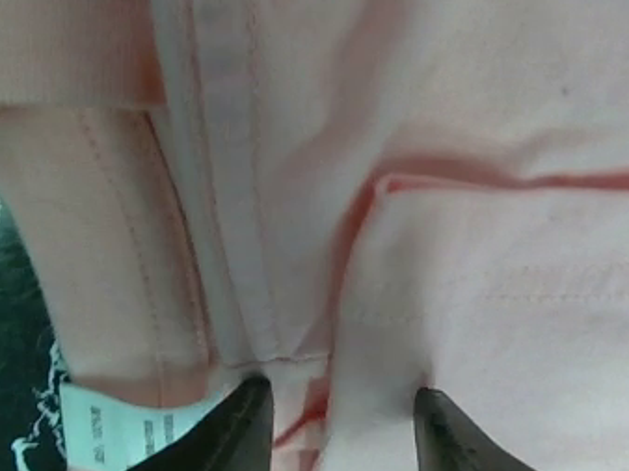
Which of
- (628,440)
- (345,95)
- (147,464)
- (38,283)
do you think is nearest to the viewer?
(147,464)

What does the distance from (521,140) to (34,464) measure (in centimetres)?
12.7

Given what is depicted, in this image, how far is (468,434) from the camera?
0.357 ft

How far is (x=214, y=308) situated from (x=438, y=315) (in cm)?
4.3

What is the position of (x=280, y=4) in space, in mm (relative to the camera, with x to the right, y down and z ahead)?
(-5, -33, 109)

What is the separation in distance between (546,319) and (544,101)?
4.7cm

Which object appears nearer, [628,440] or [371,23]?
[371,23]

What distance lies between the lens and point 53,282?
0.134m

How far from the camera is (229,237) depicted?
0.127 m

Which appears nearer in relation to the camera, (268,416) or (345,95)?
(345,95)

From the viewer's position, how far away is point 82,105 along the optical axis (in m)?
0.115

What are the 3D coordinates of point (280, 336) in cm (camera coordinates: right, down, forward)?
(-0.7, 1.9, 13.9)

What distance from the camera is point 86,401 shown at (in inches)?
5.87

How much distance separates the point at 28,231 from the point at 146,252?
20mm

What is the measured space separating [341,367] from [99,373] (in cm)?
4.9

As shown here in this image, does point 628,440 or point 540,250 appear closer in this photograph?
point 540,250

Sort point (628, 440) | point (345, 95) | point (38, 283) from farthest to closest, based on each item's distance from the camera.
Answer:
point (628, 440), point (38, 283), point (345, 95)

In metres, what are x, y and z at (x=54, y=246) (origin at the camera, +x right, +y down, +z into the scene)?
(-0.046, 0.002, 0.131)

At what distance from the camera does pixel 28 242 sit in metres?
0.130

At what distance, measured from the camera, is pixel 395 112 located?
0.120 metres

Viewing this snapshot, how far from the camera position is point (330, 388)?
0.482 feet

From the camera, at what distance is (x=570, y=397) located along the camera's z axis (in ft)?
0.525

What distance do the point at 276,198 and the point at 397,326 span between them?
0.121 ft
